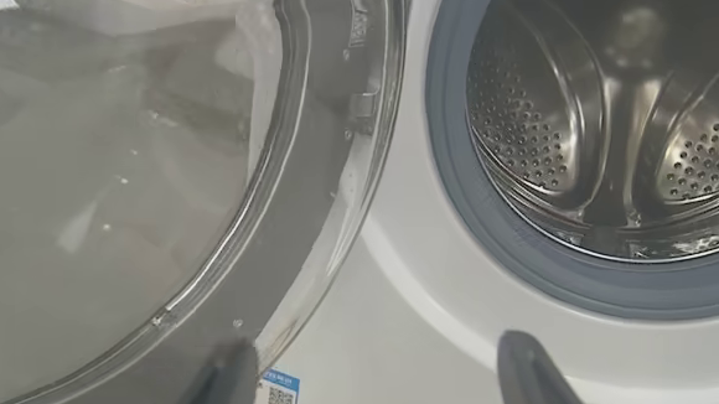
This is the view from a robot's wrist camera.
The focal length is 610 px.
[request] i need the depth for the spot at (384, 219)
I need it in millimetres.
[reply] 484 mm
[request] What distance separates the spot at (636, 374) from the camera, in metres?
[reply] 0.478 m
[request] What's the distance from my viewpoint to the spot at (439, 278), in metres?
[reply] 0.495 m
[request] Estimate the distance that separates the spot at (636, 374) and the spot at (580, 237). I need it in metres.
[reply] 0.123 m
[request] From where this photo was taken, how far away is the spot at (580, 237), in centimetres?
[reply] 47.2 cm
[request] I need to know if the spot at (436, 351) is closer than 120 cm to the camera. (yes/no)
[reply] Yes
